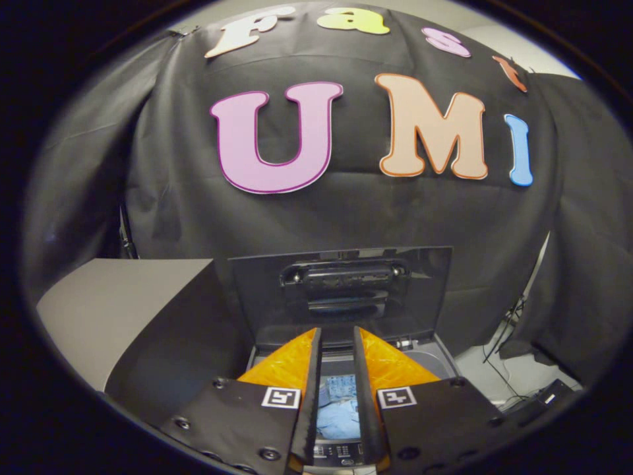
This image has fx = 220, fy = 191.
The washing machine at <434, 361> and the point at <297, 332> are 0.265 meters apart.
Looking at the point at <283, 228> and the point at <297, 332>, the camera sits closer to the point at <297, 332>.
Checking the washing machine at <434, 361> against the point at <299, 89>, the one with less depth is the washing machine at <434, 361>.
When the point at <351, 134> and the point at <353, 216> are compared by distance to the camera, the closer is the point at <351, 134>.
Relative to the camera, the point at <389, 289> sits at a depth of 0.323 meters.
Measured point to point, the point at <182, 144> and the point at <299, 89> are 0.330 meters apart.
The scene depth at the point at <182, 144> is 0.436 meters.
